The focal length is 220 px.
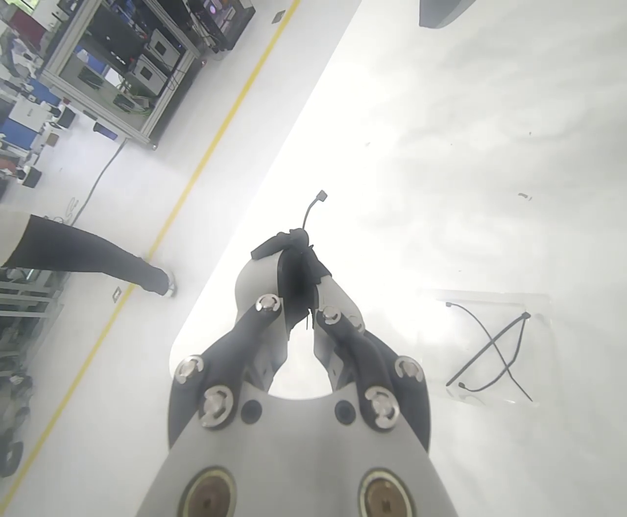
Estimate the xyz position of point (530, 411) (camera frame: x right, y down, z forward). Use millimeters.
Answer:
(196, 133, 187)

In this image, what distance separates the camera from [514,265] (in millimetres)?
219

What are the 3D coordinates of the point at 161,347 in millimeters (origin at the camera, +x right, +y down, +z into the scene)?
(-993, 641, 1550)

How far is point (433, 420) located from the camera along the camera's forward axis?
0.217m

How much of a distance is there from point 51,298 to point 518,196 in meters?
4.191

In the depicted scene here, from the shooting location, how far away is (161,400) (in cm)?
139.3

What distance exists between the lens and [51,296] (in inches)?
107.97

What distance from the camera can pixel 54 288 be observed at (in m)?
2.759

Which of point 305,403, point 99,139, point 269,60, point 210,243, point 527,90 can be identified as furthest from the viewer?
point 99,139

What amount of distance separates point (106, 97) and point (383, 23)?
3011 mm

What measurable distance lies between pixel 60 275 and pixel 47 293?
0.869ft

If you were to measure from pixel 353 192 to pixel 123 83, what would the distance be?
131.75 inches

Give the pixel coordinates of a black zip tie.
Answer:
[307,215]

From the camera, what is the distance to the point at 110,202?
2796mm

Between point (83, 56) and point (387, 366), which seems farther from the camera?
point (83, 56)

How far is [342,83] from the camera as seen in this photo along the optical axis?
0.408 meters

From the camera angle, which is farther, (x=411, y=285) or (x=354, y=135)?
(x=354, y=135)

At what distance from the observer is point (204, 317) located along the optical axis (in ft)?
1.409
